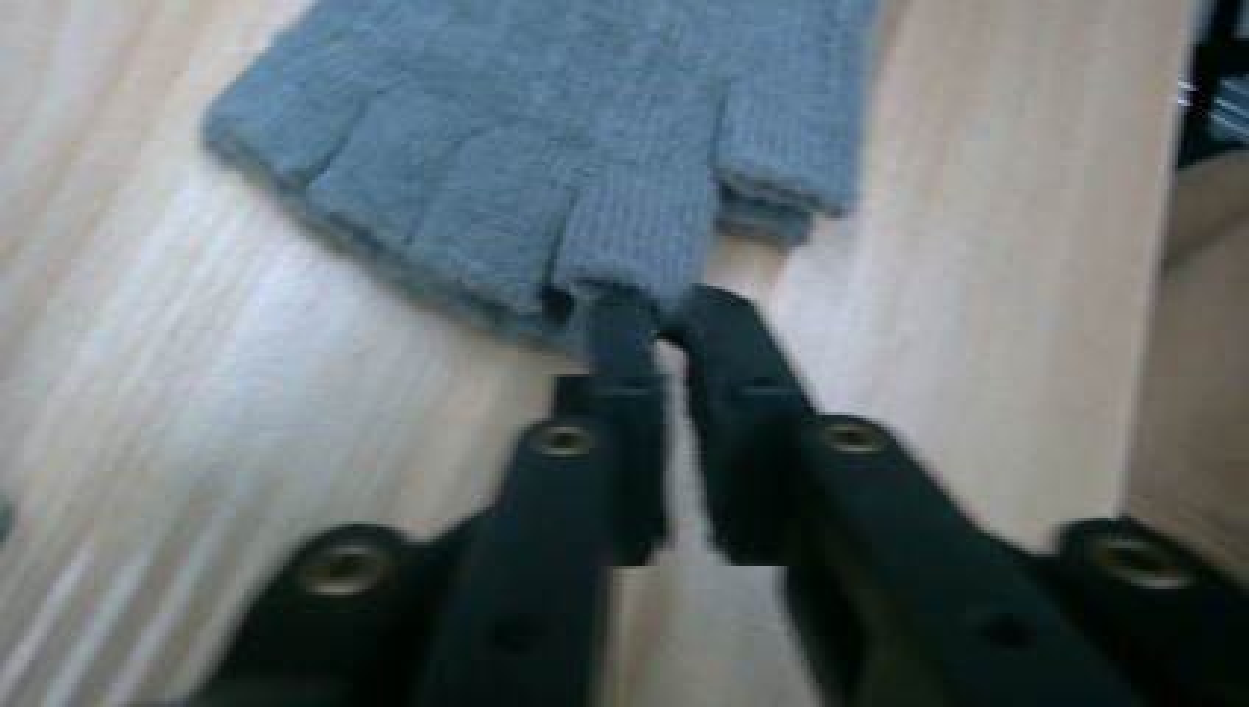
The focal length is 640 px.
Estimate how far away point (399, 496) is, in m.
0.11
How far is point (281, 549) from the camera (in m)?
0.11
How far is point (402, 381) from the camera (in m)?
0.12
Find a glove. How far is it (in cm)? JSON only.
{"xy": [516, 142], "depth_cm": 11.2}
